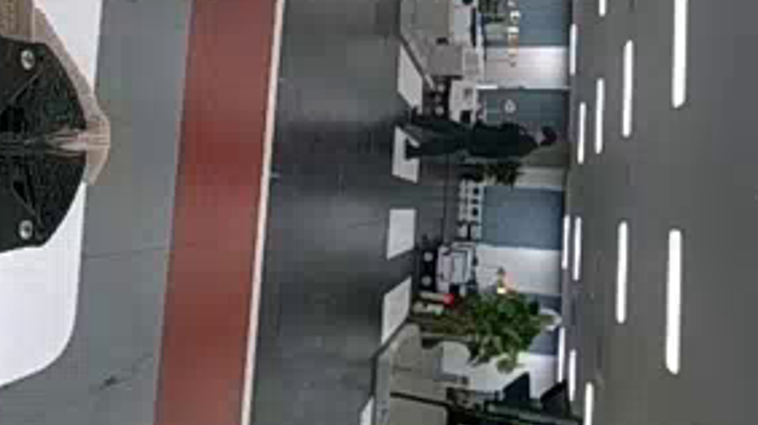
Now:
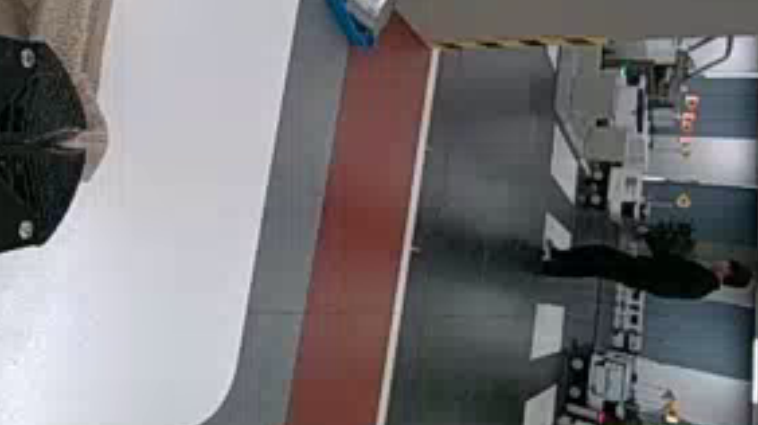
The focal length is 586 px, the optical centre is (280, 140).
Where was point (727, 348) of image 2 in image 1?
[544, 226]
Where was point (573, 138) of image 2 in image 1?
[417, 56]
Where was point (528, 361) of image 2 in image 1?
[385, 260]
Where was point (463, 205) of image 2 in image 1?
[317, 129]
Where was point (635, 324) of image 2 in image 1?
[476, 215]
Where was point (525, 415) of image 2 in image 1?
[384, 307]
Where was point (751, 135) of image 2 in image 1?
[563, 43]
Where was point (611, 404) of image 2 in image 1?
[455, 286]
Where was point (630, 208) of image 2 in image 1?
[467, 115]
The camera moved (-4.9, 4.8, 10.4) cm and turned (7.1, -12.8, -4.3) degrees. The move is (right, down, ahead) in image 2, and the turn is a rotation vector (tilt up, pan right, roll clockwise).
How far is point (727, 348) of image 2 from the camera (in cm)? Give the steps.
In image 1: (544, 226)
Lens distortion: small
With the camera's turn undone = (544, 226) rotated by (-7.1, 12.8, 4.3) degrees = (723, 349)
Shift in x = 723 - 727 = -4 px, too small to triangulate
Depth by eye ~ 1051.6 cm
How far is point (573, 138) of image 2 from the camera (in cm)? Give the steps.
In image 1: (417, 56)
Lens distortion: small
With the camera's turn undone = (417, 56) rotated by (-7.1, 12.8, 4.3) degrees = (567, 142)
Shift in x = 567 - 573 = -6 px, too small to triangulate
Depth by eye ~ 704.6 cm
